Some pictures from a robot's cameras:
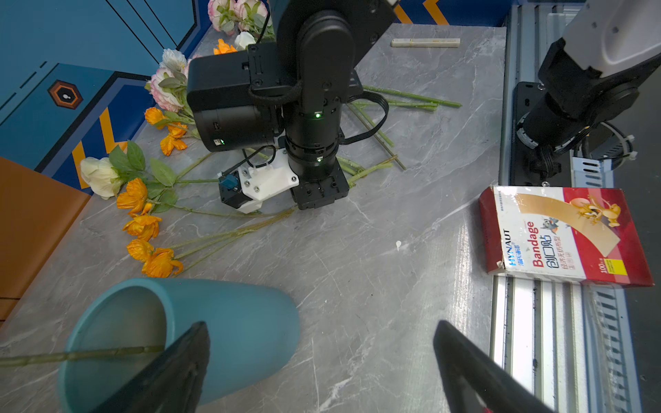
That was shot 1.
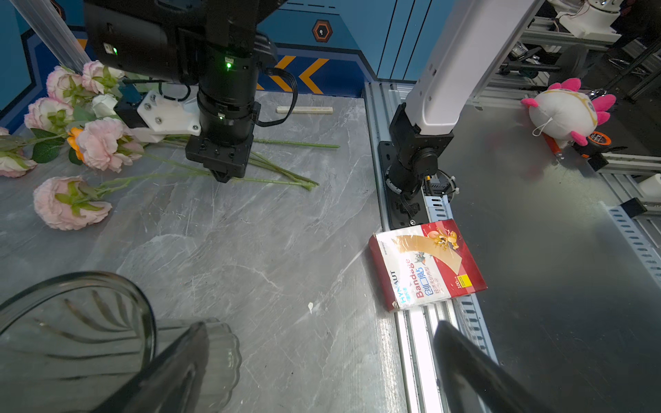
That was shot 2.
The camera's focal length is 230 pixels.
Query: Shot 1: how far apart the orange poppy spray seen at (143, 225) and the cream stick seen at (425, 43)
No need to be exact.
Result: The straight-line distance between the orange poppy spray seen at (143, 225) and the cream stick seen at (425, 43) is 24 inches.
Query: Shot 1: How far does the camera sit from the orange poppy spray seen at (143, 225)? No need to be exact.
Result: The orange poppy spray seen at (143, 225) has a depth from the camera of 15 inches.
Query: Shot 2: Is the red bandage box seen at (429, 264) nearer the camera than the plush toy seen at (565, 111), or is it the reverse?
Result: Of the red bandage box seen at (429, 264) and the plush toy seen at (565, 111), the shallower in depth is the red bandage box.
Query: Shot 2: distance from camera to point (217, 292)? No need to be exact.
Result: Point (217, 292) appears at a camera distance of 13 inches.
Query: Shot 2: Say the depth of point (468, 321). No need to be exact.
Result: The estimated depth of point (468, 321) from the camera is 13 inches.
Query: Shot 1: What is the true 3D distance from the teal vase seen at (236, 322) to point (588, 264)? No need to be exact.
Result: The teal vase seen at (236, 322) and point (588, 264) are 14 inches apart.
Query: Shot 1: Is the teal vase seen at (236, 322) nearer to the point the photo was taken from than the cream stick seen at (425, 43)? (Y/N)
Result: Y
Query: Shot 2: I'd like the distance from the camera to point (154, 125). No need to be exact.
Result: Point (154, 125) appears at a camera distance of 11 inches.
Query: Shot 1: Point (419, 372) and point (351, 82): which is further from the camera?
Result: Comparing point (351, 82) and point (419, 372), the more distant object is point (419, 372).
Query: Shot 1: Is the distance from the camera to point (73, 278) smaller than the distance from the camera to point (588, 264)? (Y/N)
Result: N
